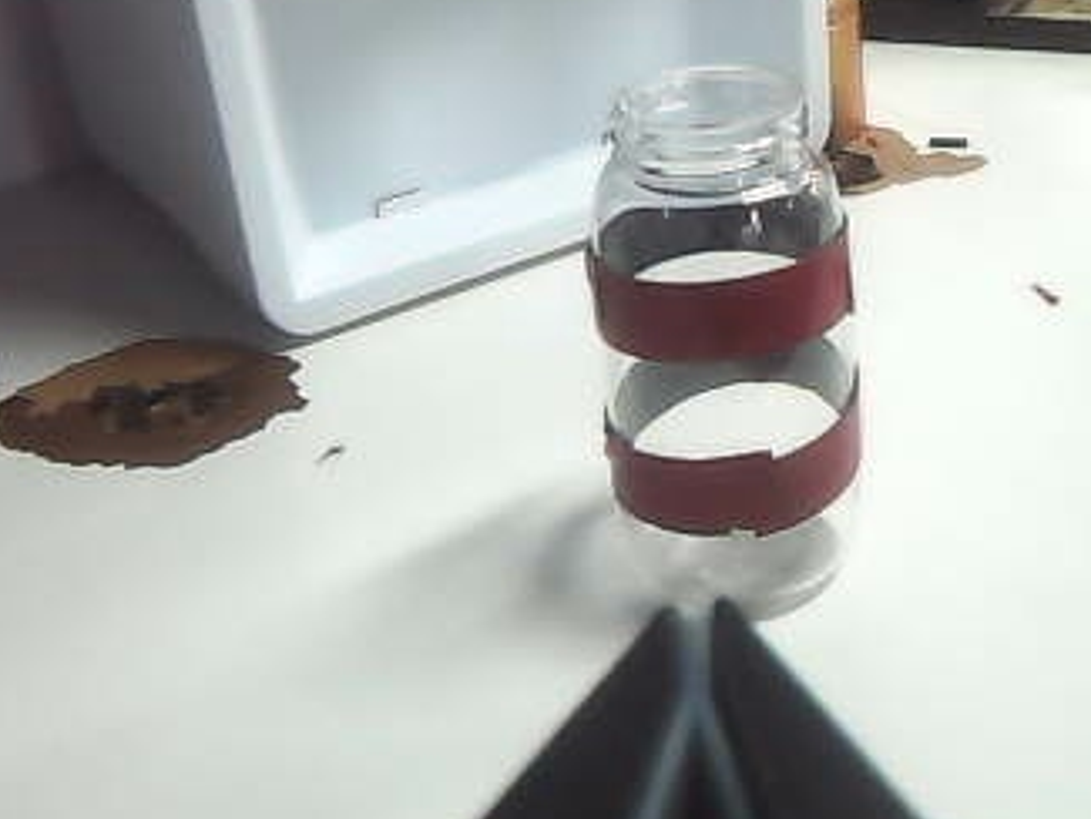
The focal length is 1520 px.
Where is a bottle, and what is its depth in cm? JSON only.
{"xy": [716, 253], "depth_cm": 34.7}
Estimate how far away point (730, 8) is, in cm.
62.5
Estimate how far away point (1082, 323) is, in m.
0.50
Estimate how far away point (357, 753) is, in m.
0.38
